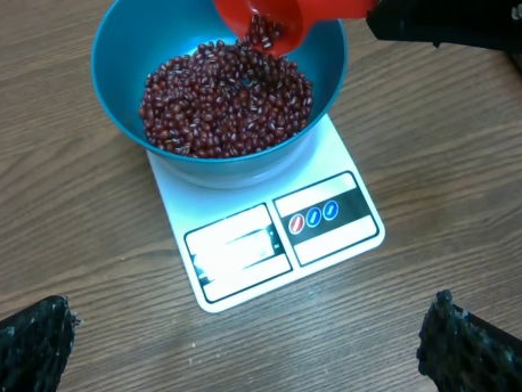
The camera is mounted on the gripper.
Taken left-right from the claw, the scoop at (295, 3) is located 1.0 inches to the right.
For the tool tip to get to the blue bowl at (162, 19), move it 2.8 inches to the left, 2.5 inches up and 9.7 inches forward.
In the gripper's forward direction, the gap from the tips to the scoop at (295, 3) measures 6.5 inches.
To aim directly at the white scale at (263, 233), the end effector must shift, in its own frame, down.
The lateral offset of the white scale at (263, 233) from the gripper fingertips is 0.3 inches to the right.
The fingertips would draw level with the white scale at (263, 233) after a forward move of 6.6 inches.
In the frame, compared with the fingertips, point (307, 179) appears higher.
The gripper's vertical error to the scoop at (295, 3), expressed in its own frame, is 2.9 inches up.
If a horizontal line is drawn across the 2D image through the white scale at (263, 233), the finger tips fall below it.
